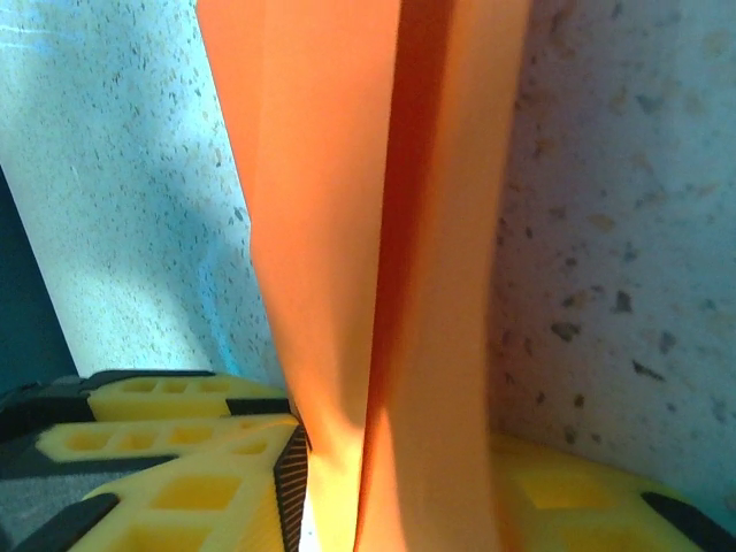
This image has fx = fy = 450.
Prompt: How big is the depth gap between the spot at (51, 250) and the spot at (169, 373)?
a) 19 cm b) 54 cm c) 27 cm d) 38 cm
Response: c

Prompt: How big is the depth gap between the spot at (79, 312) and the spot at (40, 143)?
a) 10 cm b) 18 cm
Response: a

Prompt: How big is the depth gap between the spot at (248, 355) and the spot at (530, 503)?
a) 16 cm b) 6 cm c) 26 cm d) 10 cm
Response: d

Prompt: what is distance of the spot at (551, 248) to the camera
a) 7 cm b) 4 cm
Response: a

